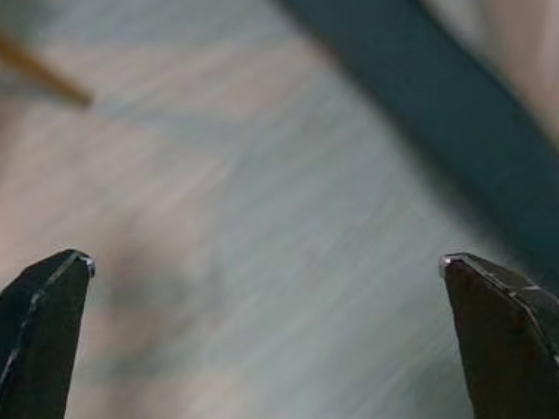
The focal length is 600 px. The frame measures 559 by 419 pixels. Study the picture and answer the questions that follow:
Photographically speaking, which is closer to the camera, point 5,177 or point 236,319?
point 236,319

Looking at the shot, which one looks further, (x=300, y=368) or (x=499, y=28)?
(x=300, y=368)

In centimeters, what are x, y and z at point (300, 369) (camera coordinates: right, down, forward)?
(2.0, 16.0, 60.9)

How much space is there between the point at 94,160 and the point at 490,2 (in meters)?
0.484

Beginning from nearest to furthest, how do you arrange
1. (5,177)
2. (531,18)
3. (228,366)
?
(531,18)
(228,366)
(5,177)

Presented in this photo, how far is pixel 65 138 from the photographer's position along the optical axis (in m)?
0.732

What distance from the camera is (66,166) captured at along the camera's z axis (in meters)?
0.720

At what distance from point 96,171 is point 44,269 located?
0.656 metres

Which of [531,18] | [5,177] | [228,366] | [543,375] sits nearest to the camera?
[543,375]

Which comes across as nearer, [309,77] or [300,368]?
[300,368]

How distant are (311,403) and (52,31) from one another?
22.68 inches

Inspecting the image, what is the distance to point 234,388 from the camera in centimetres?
60.1

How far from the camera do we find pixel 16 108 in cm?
74.4

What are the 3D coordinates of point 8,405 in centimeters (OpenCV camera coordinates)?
(-3.2, 2.3, 6.9)

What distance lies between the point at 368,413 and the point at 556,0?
1.314 ft

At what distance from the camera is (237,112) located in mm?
753

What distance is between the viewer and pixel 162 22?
0.787 meters

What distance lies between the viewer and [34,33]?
776 mm

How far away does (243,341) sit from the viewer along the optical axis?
61.8 centimetres

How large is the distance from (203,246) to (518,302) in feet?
1.937

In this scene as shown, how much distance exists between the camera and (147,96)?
2.475 ft

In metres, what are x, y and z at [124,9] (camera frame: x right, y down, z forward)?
(-0.211, -0.272, 0.791)

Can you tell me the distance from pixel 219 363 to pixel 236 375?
0.020 metres
